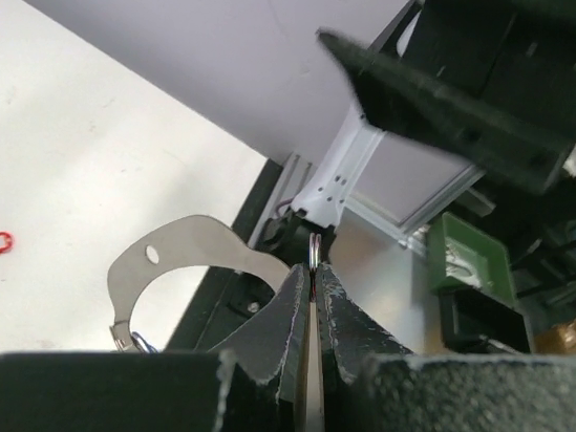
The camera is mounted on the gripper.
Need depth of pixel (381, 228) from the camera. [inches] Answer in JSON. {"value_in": 36.9}
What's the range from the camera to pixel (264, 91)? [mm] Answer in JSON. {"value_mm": 869}
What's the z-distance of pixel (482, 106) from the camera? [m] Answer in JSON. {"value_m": 0.208}
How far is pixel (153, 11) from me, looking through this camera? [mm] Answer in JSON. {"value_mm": 822}
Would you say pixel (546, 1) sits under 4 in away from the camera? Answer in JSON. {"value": false}
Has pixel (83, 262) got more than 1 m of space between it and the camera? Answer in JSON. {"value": false}
